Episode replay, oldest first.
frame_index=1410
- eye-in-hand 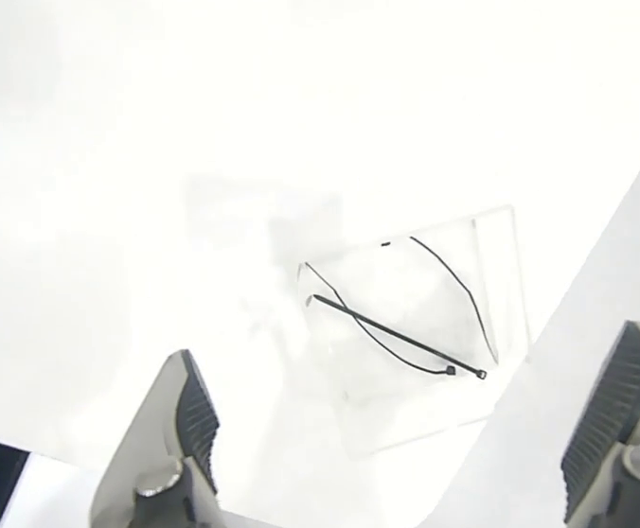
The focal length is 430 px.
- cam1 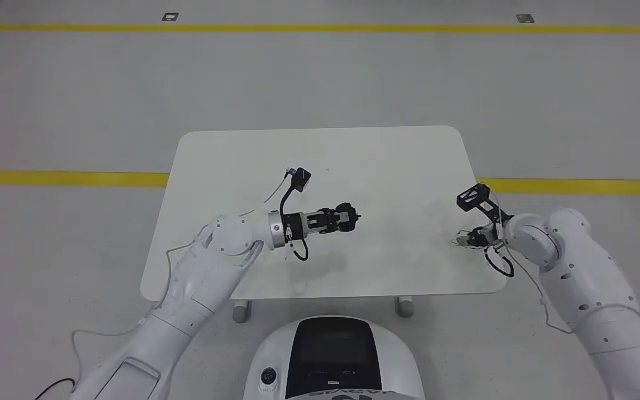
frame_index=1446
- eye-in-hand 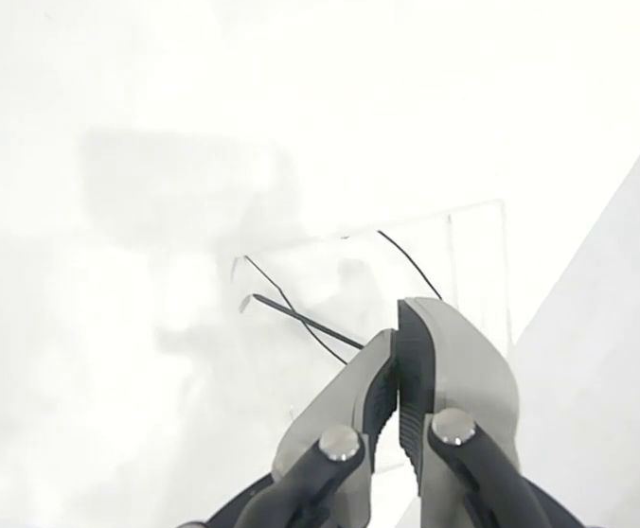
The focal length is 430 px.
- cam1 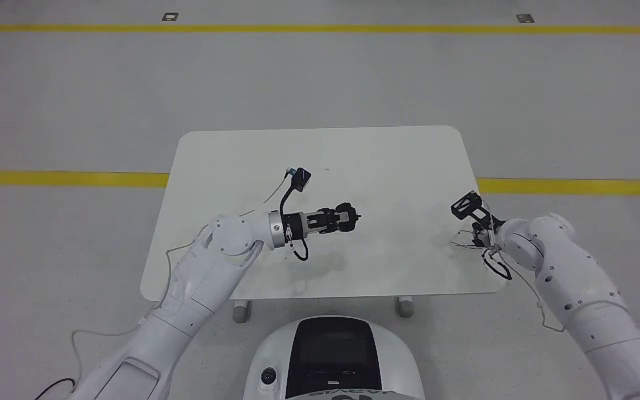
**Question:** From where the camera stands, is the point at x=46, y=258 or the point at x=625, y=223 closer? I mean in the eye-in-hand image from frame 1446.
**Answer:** The point at x=46, y=258

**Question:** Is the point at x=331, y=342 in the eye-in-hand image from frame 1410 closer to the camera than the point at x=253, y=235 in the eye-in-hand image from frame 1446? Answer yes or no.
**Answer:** No

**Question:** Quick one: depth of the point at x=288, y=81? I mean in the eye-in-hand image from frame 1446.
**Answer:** 168 mm

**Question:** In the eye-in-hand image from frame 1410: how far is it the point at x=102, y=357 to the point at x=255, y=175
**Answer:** 115 mm

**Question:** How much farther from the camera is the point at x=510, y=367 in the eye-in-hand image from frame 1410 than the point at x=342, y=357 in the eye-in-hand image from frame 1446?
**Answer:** 30 mm

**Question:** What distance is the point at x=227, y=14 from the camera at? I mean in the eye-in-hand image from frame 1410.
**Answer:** 202 mm

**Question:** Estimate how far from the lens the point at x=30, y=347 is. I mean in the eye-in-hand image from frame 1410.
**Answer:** 221 mm

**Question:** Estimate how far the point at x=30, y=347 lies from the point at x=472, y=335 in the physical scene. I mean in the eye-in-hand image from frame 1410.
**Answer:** 215 mm

